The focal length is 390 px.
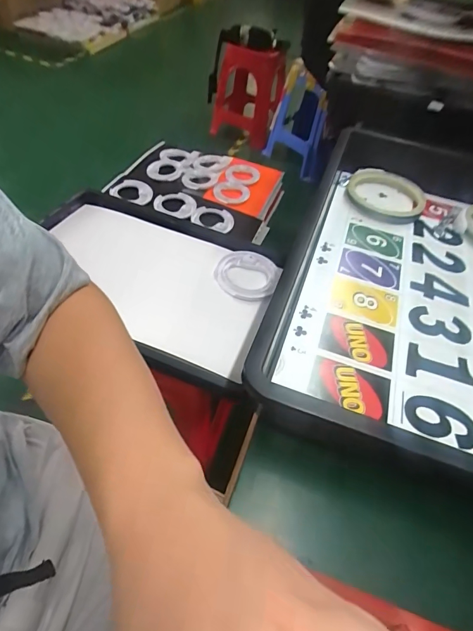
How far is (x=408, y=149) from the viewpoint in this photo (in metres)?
0.67

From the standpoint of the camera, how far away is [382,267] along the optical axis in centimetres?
53.1

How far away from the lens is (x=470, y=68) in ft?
2.28

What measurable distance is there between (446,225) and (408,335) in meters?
0.25

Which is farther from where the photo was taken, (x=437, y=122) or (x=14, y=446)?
(x=437, y=122)

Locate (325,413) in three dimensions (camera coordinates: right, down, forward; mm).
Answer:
(69, 75, 300)

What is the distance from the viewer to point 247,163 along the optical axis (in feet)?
5.05

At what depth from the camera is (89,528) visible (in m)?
0.42

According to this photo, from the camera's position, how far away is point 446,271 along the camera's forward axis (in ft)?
1.77

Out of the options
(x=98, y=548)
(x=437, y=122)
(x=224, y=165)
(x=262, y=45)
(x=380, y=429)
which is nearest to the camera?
(x=380, y=429)

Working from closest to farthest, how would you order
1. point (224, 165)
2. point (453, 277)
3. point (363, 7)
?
point (453, 277) < point (363, 7) < point (224, 165)

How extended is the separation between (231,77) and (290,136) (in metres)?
0.44

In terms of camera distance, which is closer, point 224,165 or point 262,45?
point 224,165

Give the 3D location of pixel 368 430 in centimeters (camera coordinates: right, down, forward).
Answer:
(10.0, 8.7, 29.5)

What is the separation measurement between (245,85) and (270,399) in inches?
84.01

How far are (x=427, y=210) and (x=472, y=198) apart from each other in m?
0.11

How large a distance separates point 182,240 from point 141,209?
14.5cm

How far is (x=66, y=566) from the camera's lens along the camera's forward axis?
0.40 meters

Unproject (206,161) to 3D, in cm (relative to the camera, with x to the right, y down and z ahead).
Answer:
(-12.1, -61.3, 156.2)

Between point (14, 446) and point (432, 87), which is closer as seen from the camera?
point (14, 446)

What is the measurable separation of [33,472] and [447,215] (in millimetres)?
681

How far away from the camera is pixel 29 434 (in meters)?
0.47

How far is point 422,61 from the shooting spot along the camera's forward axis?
0.72 meters
